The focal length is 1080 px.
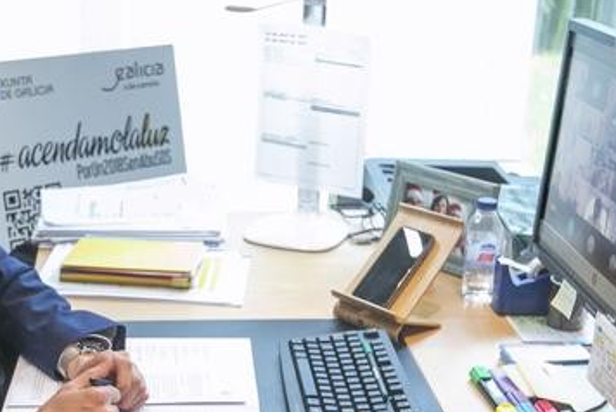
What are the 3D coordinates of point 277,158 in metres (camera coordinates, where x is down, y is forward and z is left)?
(-0.09, 2.11, 0.06)

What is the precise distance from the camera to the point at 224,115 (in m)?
2.79

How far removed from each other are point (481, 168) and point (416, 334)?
58 centimetres

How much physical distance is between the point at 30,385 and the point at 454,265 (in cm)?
82

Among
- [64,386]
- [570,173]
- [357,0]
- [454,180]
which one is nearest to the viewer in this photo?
[64,386]

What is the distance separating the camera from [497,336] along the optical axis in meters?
1.72

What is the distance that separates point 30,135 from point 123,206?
9.2 inches

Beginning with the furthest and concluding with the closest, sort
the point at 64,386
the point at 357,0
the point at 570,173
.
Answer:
the point at 357,0 → the point at 570,173 → the point at 64,386

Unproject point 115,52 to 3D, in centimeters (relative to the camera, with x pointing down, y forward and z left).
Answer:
(-32, 221, 40)

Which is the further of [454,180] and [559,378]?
[454,180]

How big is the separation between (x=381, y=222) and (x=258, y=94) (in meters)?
0.37

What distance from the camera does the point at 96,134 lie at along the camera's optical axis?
2.19 meters

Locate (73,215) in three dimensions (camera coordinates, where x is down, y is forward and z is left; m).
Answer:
(0.02, 2.12, 0.47)

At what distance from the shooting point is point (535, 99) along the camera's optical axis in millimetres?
2922

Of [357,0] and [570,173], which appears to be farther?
[357,0]

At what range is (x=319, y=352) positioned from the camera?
1.54 metres

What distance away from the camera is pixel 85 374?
1.36 m

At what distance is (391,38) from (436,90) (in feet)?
0.60

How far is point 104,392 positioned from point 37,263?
0.74 meters

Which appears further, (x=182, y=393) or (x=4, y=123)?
(x=4, y=123)

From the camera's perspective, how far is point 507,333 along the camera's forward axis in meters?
1.73

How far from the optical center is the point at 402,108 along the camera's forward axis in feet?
9.28

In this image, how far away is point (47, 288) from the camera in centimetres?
170
